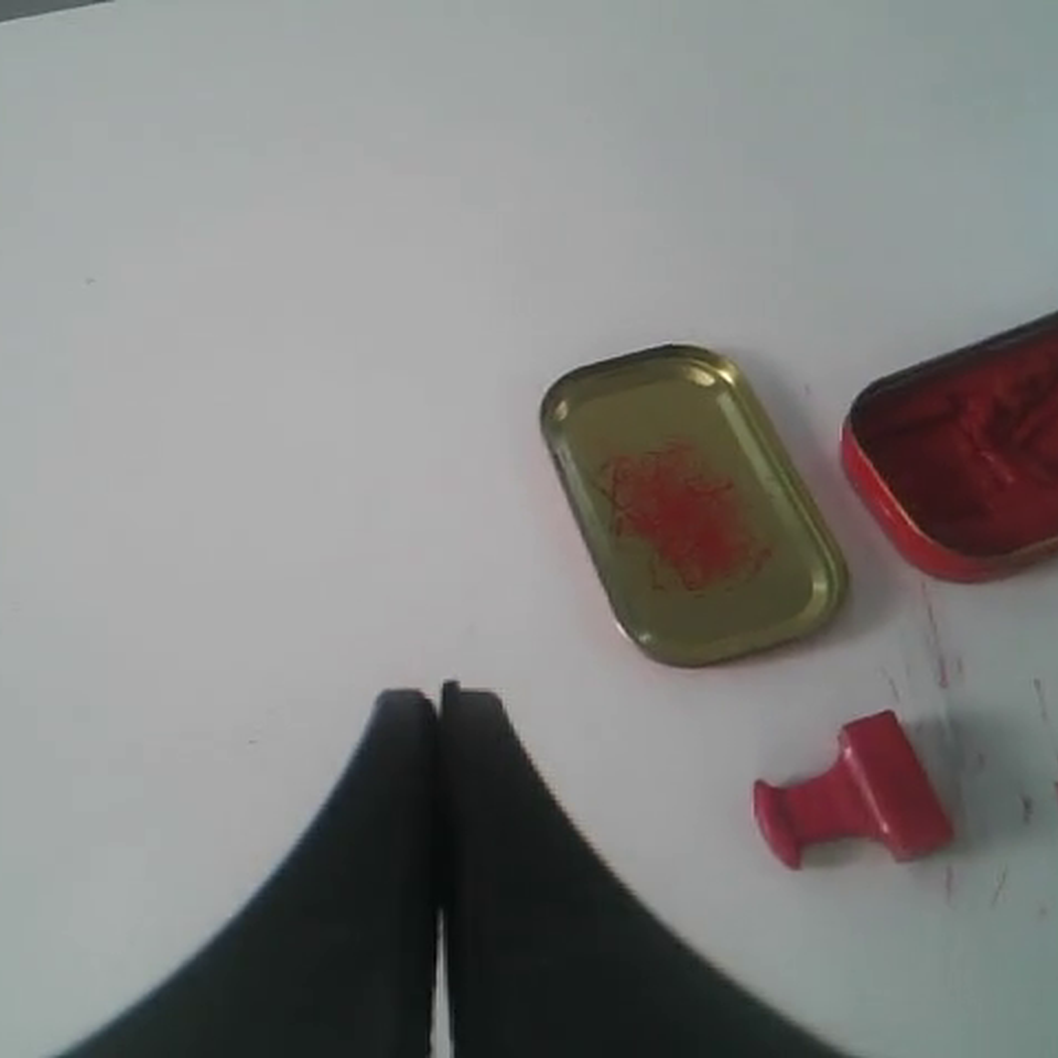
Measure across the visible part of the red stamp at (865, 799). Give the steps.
Real size ≈ 5.4 cm
Edges: (769, 848), (925, 770)
Apparent size = √((925 − 769)² + (848 − 770)²) = 174 px
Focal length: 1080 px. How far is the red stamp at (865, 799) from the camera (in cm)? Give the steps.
Distance = focal length × real size ÷ apparent size = 1080 × 5.4 ÷ 174 = 33.5 cm
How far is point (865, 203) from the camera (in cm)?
49.5
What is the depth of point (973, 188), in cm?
49.3
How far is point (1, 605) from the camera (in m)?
0.429
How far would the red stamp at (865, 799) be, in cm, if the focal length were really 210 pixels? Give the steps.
Distance = focal length × real size ÷ apparent size = 210 × 5.4 ÷ 174 = 6.5 cm
